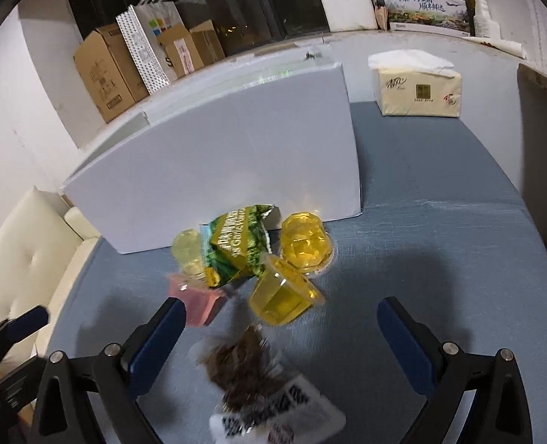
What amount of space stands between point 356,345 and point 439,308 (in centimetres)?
5.9

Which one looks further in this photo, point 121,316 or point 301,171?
point 121,316

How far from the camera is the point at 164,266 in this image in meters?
0.212

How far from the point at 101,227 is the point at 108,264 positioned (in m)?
0.068

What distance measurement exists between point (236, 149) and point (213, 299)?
0.332ft

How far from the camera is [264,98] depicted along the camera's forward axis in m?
0.116

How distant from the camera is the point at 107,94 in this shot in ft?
2.095

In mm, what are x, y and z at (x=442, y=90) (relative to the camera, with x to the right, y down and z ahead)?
(240, -194, 227)

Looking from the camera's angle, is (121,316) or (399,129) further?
(399,129)

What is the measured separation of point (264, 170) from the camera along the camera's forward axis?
153 mm

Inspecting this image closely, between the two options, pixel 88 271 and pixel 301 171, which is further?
pixel 88 271

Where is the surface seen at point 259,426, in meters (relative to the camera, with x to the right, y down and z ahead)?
(-0.009, 0.111, 0.090)

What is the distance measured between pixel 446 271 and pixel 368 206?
0.087 m

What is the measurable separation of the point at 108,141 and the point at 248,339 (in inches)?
12.00

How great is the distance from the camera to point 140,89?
0.675 metres

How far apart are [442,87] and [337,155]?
0.863 feet

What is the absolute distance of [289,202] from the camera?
0.570 feet

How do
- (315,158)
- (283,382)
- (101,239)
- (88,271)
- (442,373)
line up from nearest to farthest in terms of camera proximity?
(442,373), (283,382), (315,158), (88,271), (101,239)

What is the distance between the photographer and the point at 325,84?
0.107 m

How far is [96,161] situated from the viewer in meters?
0.146

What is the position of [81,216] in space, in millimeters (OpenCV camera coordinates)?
(-897, -40, 814)

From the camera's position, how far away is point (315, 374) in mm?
112

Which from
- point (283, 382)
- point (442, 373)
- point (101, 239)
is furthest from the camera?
point (101, 239)
